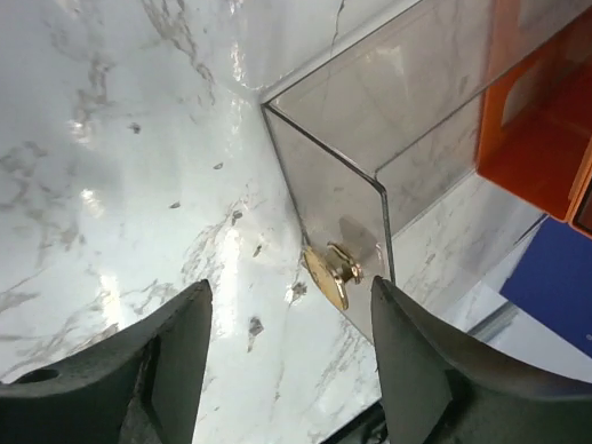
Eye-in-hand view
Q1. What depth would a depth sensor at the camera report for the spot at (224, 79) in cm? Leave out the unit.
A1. 16.1

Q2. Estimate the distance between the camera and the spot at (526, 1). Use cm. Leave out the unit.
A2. 22.1

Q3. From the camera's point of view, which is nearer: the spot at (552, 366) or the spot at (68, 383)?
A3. spot at (68, 383)

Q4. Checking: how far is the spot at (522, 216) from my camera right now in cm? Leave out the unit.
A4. 49.8

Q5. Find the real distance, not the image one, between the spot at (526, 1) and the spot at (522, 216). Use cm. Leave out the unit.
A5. 32.7

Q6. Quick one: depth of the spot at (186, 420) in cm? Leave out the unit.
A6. 11.5

